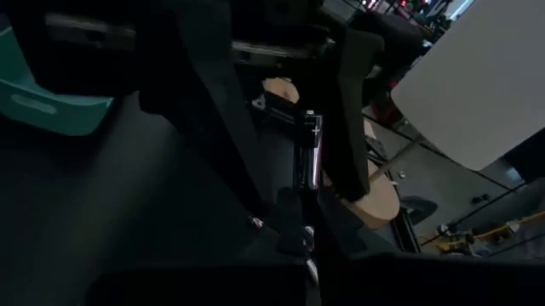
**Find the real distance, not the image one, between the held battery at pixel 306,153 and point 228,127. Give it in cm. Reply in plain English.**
A string stretched from the held battery at pixel 306,153 to point 228,127 would measure 3.2 centimeters.

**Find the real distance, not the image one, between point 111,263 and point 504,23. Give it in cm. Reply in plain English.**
A string stretched from point 111,263 to point 504,23 would measure 44.6 centimeters.

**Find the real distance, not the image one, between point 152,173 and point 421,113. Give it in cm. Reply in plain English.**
A string stretched from point 152,173 to point 421,113 would measure 33.3 centimeters.

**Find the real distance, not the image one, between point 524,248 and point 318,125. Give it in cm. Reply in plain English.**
A string stretched from point 524,248 to point 318,125 would measure 218.3 centimeters.

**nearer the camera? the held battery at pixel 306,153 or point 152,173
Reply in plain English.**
From the camera's viewpoint, the closer of the held battery at pixel 306,153 and point 152,173 is the held battery at pixel 306,153.

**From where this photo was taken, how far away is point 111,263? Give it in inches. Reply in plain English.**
Relative to the camera, point 111,263 sits at a depth of 9.5 inches.

